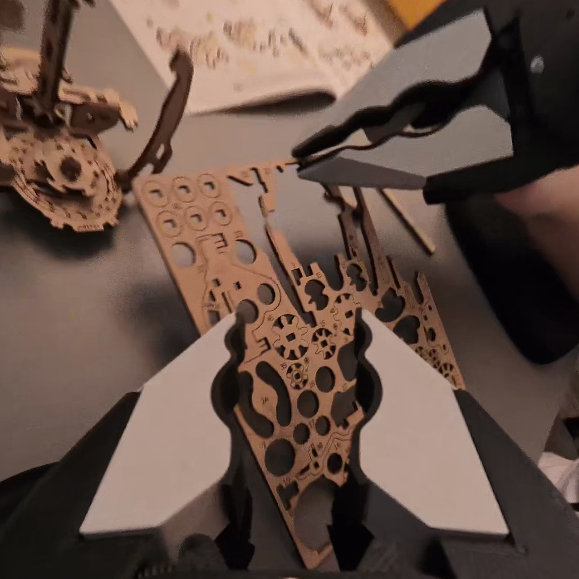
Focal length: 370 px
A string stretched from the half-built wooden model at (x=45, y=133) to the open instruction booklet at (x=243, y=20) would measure 19.0 cm.
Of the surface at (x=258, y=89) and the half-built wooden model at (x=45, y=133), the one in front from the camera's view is the half-built wooden model at (x=45, y=133).
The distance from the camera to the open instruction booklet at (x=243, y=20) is 29.8 cm.
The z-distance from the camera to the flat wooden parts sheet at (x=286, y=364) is 16.8 cm.
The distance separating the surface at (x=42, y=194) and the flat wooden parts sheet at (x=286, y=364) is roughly 12.3 cm.
